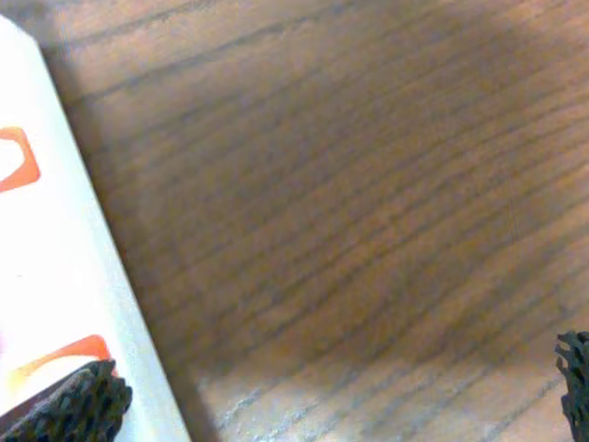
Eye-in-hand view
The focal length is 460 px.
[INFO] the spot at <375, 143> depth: 0.12 m
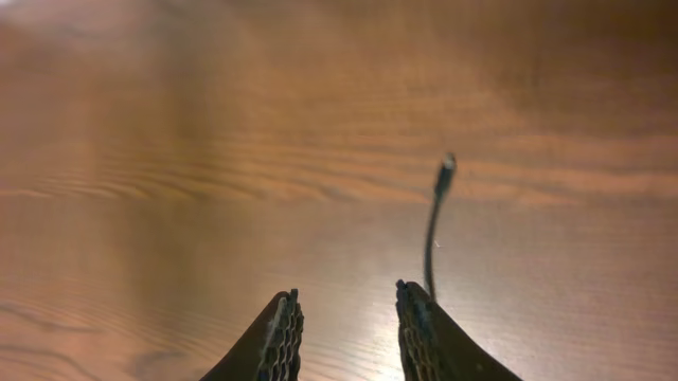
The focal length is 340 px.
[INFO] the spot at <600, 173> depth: 0.24 m
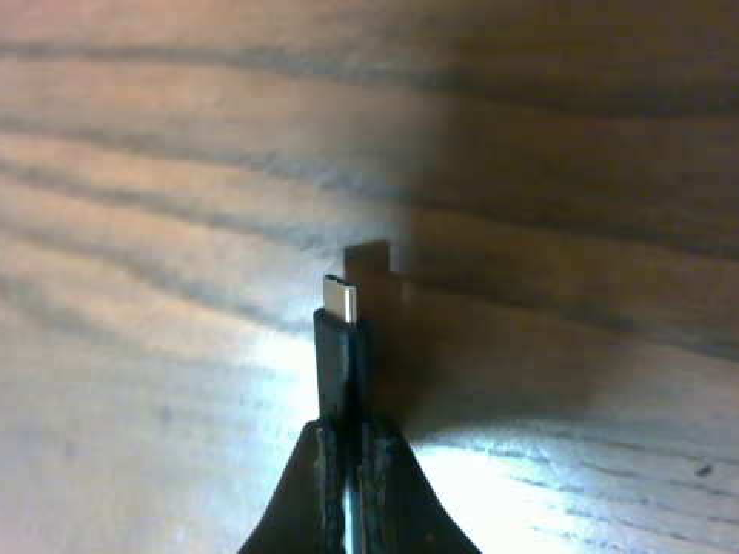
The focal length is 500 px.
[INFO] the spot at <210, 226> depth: 0.10 m
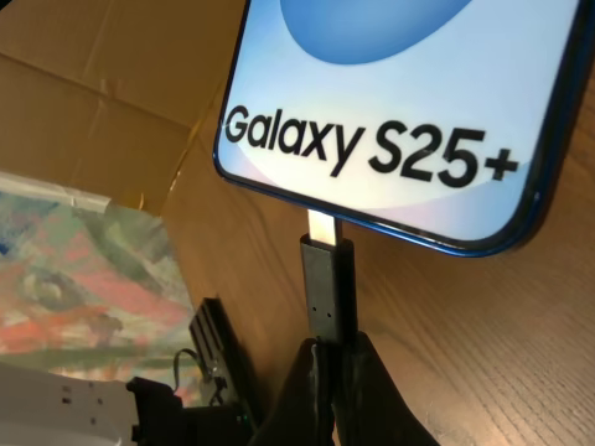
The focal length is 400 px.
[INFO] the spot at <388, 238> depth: 0.39 m
